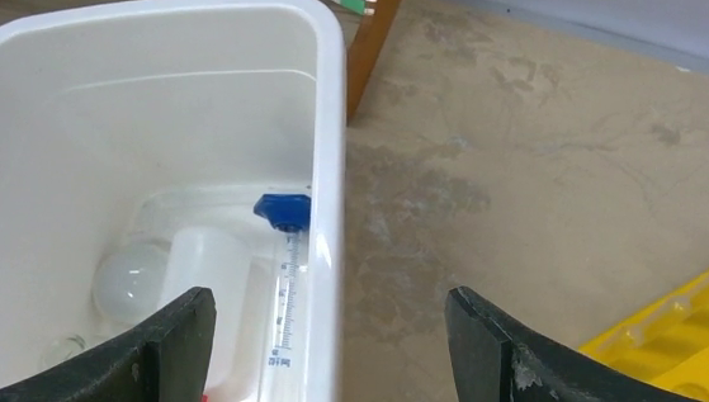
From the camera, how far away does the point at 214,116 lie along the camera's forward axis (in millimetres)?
389

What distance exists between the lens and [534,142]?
45.2 centimetres

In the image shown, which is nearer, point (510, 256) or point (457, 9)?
point (510, 256)

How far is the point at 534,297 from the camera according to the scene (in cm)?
39.3

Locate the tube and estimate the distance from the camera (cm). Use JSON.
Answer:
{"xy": [284, 296], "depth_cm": 39.0}

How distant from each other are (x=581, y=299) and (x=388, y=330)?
138 mm

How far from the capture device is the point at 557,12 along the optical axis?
0.523 m

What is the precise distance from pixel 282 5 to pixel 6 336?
25.8 cm

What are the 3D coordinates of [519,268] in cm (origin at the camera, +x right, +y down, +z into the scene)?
(12.1, 5.0, 40.4)

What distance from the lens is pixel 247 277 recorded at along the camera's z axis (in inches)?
15.72

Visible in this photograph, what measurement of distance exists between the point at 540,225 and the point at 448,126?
11.4 cm

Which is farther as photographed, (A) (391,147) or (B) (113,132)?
(A) (391,147)

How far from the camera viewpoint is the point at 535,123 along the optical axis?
461mm

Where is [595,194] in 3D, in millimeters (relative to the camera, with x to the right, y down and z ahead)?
(183, -4, 424)

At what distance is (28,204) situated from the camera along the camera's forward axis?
0.349 metres

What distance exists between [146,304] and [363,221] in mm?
177

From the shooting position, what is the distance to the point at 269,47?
0.333 meters

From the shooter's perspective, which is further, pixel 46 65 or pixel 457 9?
pixel 457 9
